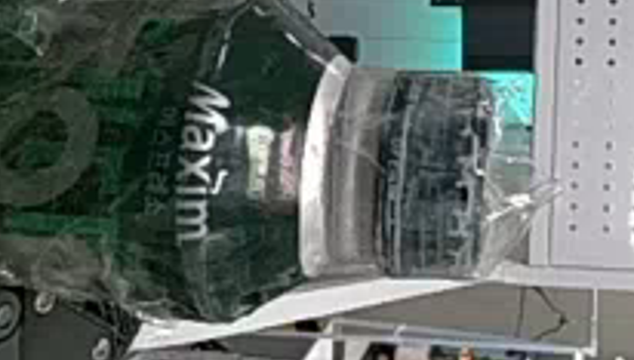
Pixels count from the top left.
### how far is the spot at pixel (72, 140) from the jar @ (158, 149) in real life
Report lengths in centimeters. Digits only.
1.4

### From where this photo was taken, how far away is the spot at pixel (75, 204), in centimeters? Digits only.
10.0

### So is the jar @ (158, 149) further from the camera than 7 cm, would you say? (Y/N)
Y.

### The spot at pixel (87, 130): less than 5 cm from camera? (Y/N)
N.

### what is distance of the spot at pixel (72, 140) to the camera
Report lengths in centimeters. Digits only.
10.0

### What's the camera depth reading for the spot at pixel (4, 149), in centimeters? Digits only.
10.3

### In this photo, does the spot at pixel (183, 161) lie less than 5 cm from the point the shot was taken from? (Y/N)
N.

